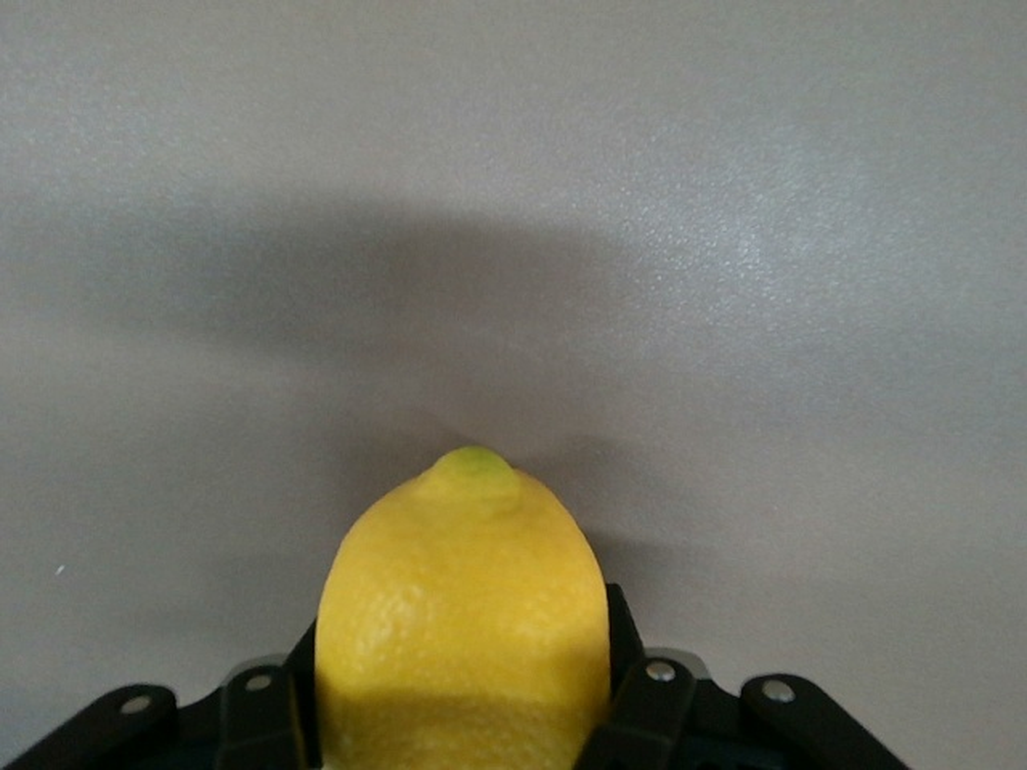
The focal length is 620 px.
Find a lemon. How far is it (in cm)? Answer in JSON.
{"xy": [461, 645], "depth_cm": 11.1}
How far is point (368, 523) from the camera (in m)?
0.13
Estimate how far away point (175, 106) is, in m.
0.15
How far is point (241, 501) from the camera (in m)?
0.17
